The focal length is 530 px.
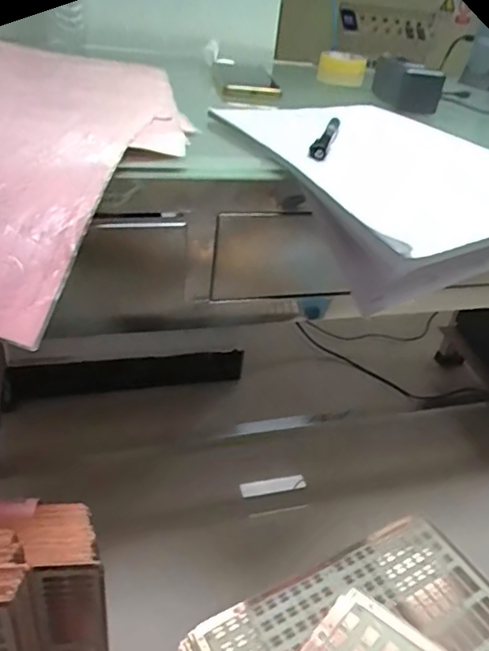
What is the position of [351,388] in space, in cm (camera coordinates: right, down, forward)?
(30.6, 18.1, 152.1)

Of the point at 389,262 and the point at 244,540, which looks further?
the point at 244,540

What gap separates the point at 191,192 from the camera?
43.2 cm

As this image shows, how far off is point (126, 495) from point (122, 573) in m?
0.14

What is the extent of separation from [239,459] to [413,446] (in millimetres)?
397

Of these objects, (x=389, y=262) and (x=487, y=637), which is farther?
(x=487, y=637)

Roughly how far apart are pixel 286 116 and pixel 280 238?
0.18m

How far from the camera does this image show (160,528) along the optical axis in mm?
1019

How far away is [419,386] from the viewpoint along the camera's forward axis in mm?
1538

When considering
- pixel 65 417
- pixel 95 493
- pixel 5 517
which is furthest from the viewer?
pixel 65 417

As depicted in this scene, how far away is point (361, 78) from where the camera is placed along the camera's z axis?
1.01 meters

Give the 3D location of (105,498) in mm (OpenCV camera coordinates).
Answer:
(-264, 328, 1006)

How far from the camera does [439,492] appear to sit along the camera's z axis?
3.552ft

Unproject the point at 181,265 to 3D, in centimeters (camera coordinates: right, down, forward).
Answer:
(-5.5, -5.2, 45.8)

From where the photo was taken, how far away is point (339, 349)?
1.44m

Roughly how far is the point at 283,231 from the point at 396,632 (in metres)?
0.32

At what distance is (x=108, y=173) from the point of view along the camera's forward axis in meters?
0.39

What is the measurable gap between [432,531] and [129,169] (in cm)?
40.4

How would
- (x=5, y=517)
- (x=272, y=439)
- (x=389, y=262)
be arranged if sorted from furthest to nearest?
(x=272, y=439)
(x=5, y=517)
(x=389, y=262)

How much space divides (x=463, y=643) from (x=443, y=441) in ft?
2.77

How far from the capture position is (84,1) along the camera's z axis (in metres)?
0.81

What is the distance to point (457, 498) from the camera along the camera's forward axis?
108.0 centimetres
